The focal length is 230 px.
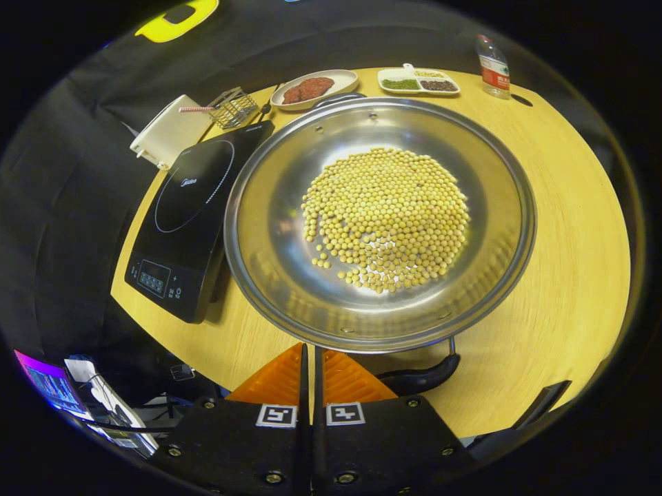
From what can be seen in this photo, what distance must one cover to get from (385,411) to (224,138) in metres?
0.44

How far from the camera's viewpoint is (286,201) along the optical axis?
23.1 centimetres

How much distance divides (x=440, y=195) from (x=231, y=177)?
258 millimetres

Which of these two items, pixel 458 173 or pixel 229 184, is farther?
pixel 229 184

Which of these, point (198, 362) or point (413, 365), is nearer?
point (413, 365)

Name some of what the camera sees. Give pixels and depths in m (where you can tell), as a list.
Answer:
- lit screen [48, 382]
- wooden table [555, 275]
- wire basket [231, 107]
- divided dish [417, 81]
- wide steel pot [279, 207]: 0.226 m
- black induction cooktop [186, 207]: 0.278 m

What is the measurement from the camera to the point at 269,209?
0.719 feet

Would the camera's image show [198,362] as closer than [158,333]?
Yes

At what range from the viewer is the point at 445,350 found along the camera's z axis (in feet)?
0.54

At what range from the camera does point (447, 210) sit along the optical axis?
18.8 cm

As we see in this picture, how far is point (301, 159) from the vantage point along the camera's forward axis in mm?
236

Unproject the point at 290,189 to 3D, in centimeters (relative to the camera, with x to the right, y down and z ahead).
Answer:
(-4.4, -7.4, 23.5)

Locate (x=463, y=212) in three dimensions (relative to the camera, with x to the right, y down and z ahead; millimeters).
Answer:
(127, -39, 183)

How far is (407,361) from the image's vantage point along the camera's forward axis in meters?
0.17

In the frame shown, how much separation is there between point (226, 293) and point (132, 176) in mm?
835

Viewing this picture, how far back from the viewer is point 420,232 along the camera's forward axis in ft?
0.62

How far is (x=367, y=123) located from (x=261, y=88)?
1.865 ft

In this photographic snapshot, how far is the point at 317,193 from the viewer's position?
235 mm
